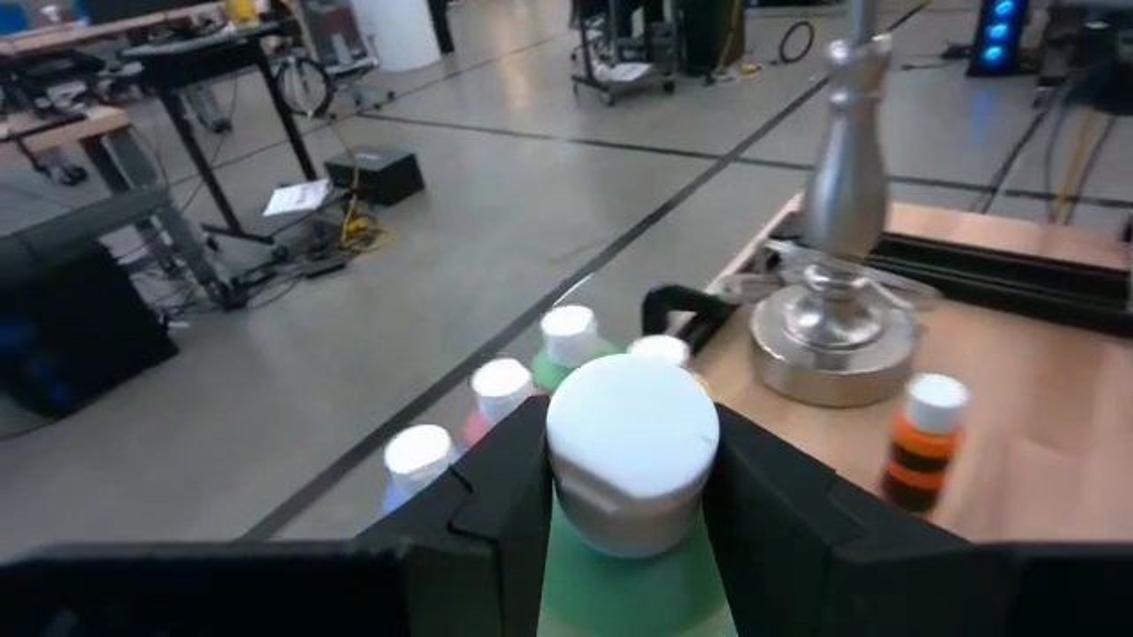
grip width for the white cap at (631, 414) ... 1 in
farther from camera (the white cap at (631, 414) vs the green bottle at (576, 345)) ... the green bottle
